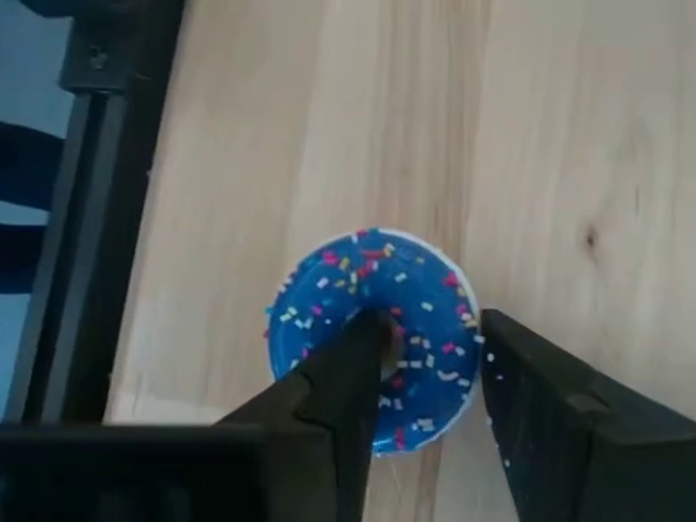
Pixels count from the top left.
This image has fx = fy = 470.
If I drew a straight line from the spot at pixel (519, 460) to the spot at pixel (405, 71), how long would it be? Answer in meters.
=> My estimate is 0.095 meters.
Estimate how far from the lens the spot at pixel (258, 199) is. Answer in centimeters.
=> Estimated at 12.8 centimeters.
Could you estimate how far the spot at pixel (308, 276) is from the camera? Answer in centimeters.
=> I'd estimate 10.0 centimeters.
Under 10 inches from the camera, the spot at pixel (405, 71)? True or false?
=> True
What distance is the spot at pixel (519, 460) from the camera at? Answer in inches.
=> That's 3.2 inches.
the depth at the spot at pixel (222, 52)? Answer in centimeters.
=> About 13.9 centimeters.
